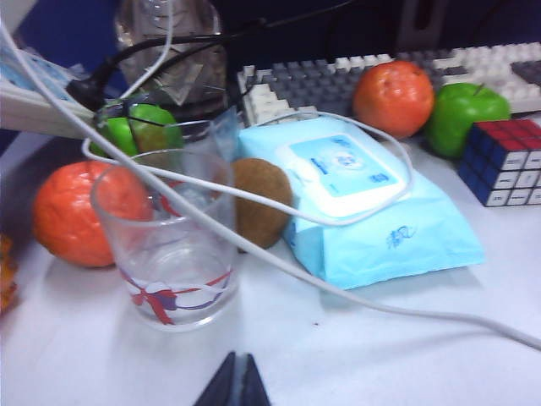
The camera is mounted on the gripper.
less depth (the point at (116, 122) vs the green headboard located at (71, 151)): not in frame
